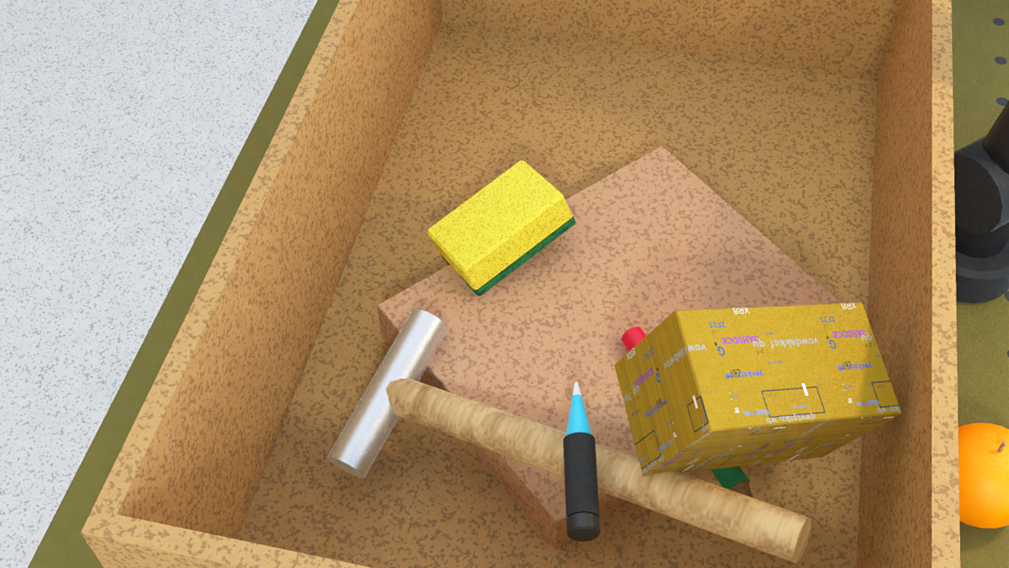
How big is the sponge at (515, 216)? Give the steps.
Actual size ≈ 8.7 cm
Edges: (451, 265), (554, 187)
Size in the image = √((554 - 451)² + (265 - 187)²) = 129 px
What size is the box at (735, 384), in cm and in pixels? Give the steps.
Actual size ≈ 14.3 cm
Edges: (623, 397), (885, 369)
Size in the image = √((885 - 623)² + (397 - 369)²) = 263 px
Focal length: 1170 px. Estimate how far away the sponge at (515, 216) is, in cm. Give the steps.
Depth = focal length · actual size / size in the image = 1170 · 8.7 / 129 = 78.9 cm
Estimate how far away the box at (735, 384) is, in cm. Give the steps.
Depth = focal length · actual size / size in the image = 1170 · 14.3 / 263 = 63.6 cm
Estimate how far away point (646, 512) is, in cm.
73.1
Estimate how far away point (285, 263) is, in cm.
72.7
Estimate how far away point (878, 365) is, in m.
0.637
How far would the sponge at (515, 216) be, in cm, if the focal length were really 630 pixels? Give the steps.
Depth = focal length · actual size / size in the image = 630 · 8.7 / 129 = 42.5 cm
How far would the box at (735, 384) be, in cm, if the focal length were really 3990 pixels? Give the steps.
Depth = focal length · actual size / size in the image = 3990 · 14.3 / 263 = 216.9 cm
